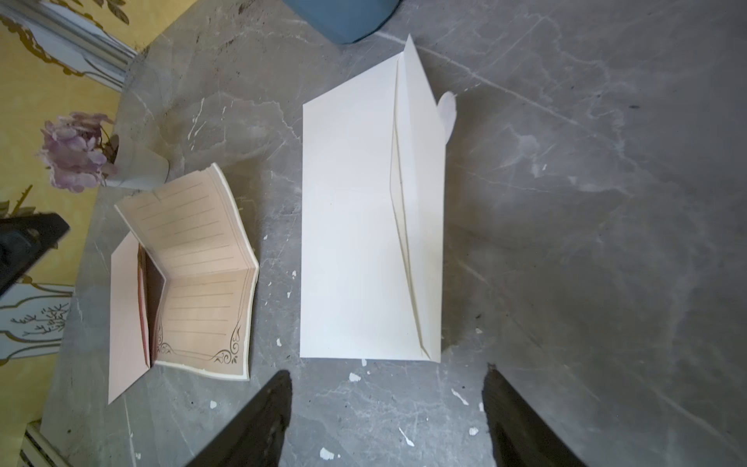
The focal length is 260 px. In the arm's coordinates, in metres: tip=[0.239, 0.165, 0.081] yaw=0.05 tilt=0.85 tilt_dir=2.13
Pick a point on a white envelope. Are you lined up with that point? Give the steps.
White envelope: at (374, 133)
Going straight down, the gripper lands at: (445, 354)
Error right in the picture ≈ -0.049 m
Error up in the picture ≈ 0.157 m
Picture right, in the arm's axes = (cos(yaw), sin(yaw)) = (cos(0.05), sin(0.05)) = (0.999, 0.050)
Picture up, in the arm's axes = (-sin(yaw), cos(yaw)) = (-0.050, 0.999)
Move = error right × picture right + error up × picture up = -0.049 × (0.999, 0.050) + 0.157 × (-0.050, 0.999) = (-0.057, 0.154) m
New position = tip + move = (0.239, 0.165) + (-0.057, 0.154) = (0.182, 0.319) m
Length of the move = √((-0.057)² + 0.154²) = 0.164 m
Lined up (within 0.02 m)? 0.164 ≥ 0.02, so no
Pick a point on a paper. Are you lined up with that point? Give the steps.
Paper: at (183, 221)
Going straight down, the gripper lands at: (445, 354)
Error right in the picture ≈ -0.264 m
Error up in the picture ≈ 0.106 m
Picture right, in the arm's axes = (cos(yaw), sin(yaw)) = (cos(0.05), sin(0.05)) = (0.999, 0.050)
Picture up, in the arm's axes = (-sin(yaw), cos(yaw)) = (-0.050, 0.999)
Move = error right × picture right + error up × picture up = -0.264 × (0.999, 0.050) + 0.106 × (-0.050, 0.999) = (-0.269, 0.093) m
New position = tip + move = (0.239, 0.165) + (-0.269, 0.093) = (-0.030, 0.258) m
Length of the move = √((-0.269)² + 0.093²) = 0.285 m
Lined up (within 0.02 m)? 0.285 ≥ 0.02, so no
